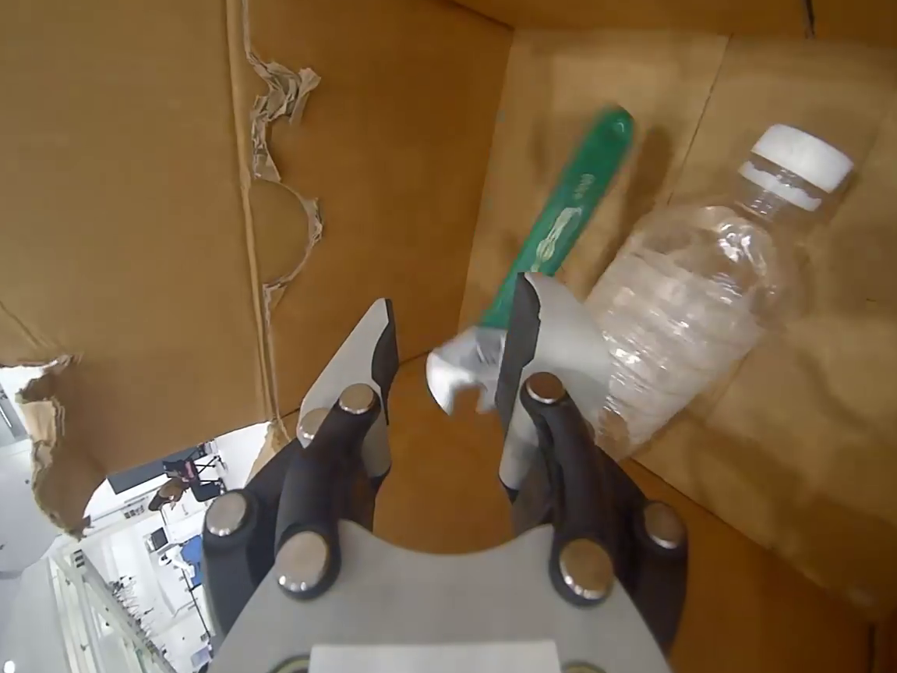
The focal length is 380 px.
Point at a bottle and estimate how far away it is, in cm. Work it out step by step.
Pixel: (701, 278)
Edges: (649, 214), (758, 339)
Size in pixels = √((758 - 649)² + (339 - 214)²) = 166 px
True size ≈ 7.5 cm
Distance from the camera = focal length · true size / size in pixels = 380 · 7.5 / 166 = 17.2 cm
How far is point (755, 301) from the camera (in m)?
0.158
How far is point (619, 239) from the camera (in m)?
0.195
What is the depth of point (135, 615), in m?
4.111
